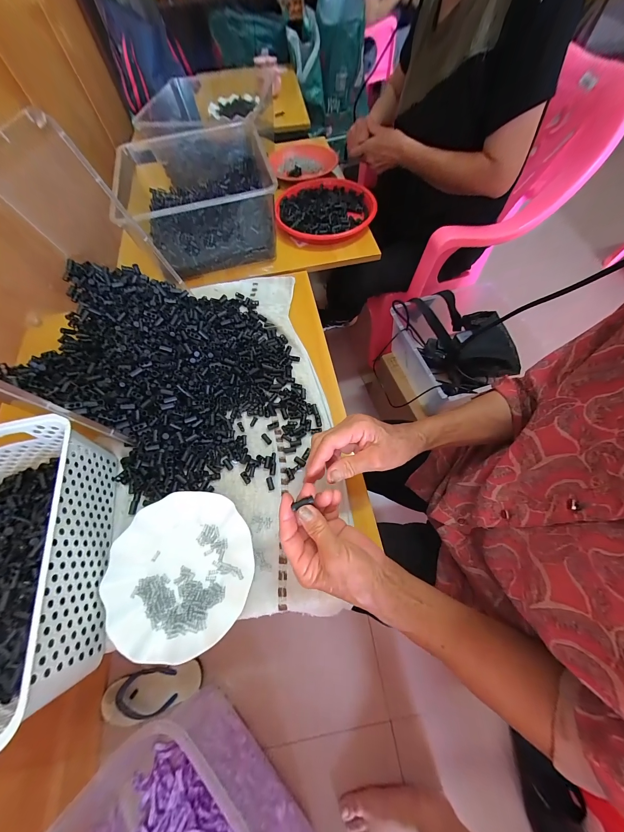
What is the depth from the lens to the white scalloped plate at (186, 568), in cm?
35.8
